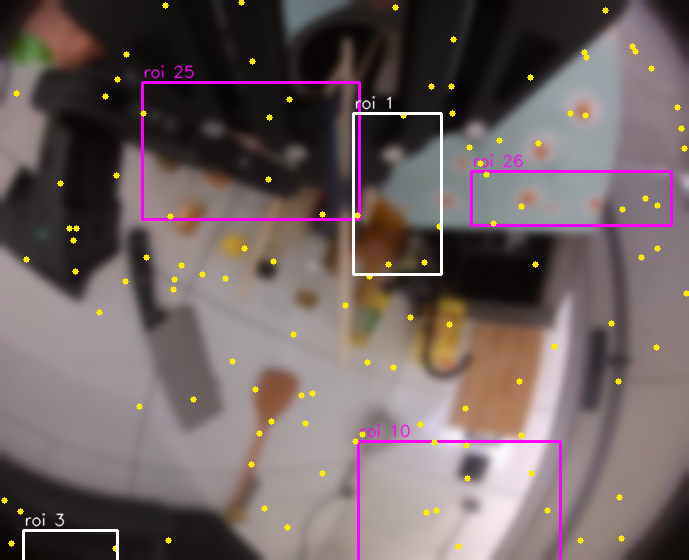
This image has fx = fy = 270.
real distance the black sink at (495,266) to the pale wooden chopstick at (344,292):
85.9 cm
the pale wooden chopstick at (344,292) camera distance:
13.4 cm
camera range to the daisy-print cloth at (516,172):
32.5 cm
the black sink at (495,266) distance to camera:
81.3 cm
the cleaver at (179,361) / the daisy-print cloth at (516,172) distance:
56.6 cm
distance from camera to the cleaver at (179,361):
30.3 cm
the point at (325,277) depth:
42.3 cm
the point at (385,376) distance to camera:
83.1 cm
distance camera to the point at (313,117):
7.0 cm
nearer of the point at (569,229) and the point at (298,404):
the point at (569,229)
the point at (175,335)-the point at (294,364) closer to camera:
the point at (175,335)
